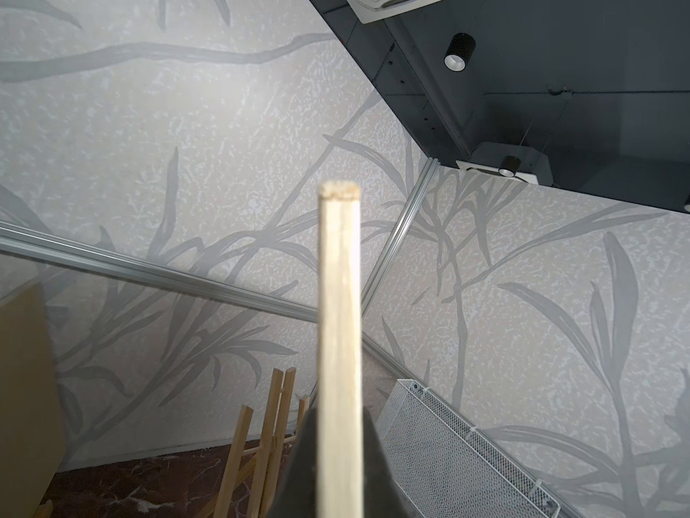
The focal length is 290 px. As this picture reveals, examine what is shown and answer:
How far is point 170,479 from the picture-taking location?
1.995 feet

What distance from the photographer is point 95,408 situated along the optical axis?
1.840 ft

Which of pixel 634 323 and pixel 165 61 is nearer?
pixel 165 61

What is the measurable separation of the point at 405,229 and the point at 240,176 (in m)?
0.553

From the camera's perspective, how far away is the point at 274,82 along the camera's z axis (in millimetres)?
562

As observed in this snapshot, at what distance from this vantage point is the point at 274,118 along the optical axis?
0.586 meters

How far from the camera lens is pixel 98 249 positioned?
0.460 m

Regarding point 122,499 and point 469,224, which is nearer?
point 122,499

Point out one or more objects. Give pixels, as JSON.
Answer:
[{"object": "bare wooden easel", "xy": [236, 447]}]

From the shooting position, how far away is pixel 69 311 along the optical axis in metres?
0.483

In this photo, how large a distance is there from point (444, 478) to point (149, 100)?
0.938 m

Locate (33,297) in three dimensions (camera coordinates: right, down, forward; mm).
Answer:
(-462, 53, 419)

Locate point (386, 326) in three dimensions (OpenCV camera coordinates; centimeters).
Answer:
(13.0, 19.6, 91.4)

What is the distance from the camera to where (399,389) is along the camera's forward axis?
0.744 meters

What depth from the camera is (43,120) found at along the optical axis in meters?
0.388

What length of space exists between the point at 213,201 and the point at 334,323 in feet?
1.916

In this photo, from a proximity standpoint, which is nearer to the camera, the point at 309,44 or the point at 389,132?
the point at 309,44

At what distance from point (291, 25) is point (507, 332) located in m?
0.774
